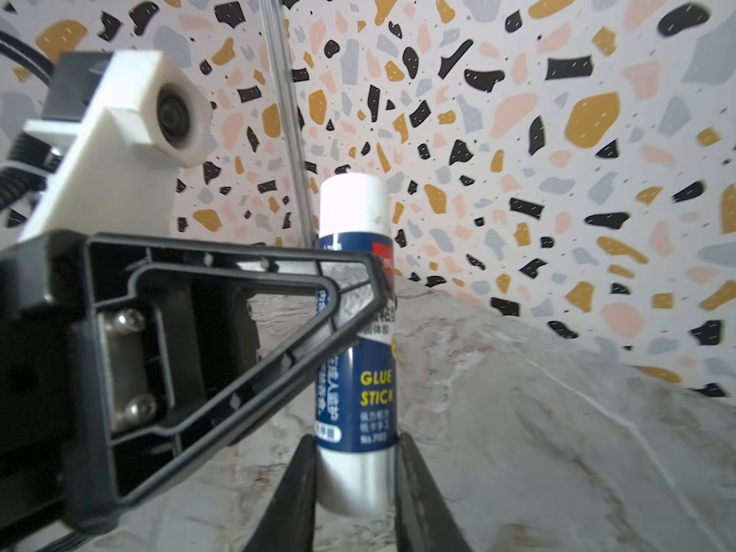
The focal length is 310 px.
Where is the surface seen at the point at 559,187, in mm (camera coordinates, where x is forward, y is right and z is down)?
(484, 291, -127)

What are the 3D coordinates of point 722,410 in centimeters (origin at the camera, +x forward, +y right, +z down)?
(45.1, 49.0, 17.4)

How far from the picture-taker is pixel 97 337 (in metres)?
0.075

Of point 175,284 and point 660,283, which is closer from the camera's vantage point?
point 175,284

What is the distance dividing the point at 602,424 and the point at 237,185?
76.2 cm

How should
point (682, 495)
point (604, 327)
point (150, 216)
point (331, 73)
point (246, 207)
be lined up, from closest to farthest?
point (150, 216), point (682, 495), point (604, 327), point (331, 73), point (246, 207)

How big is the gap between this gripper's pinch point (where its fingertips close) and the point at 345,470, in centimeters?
1.4

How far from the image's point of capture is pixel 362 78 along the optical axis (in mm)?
589

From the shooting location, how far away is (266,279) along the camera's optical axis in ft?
0.279

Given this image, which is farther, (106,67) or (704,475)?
(704,475)

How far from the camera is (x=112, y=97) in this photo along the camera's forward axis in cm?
10.1

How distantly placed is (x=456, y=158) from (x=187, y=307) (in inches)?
21.53

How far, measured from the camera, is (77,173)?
0.097 m

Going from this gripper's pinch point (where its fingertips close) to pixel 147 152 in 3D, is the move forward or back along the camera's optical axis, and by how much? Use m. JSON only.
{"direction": "forward", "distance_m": 0.018}

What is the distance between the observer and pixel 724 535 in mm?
342

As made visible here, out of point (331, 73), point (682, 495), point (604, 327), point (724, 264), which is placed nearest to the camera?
point (682, 495)

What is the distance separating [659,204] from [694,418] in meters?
0.278

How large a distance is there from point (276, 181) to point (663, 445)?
81.4 cm

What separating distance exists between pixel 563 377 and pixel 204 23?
83.4cm

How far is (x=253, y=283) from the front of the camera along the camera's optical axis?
88mm

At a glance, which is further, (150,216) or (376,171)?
(376,171)

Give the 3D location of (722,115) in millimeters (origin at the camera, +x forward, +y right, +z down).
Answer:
(360, 394, -168)

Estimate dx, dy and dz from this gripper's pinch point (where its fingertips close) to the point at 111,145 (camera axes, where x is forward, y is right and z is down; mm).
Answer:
(10, -85, -93)

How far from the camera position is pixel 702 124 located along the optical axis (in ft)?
1.219

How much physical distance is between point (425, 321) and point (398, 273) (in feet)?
0.594

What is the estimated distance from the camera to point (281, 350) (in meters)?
0.081

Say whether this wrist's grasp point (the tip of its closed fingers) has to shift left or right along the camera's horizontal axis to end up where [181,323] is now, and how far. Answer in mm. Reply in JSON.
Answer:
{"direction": "left", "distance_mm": 50}
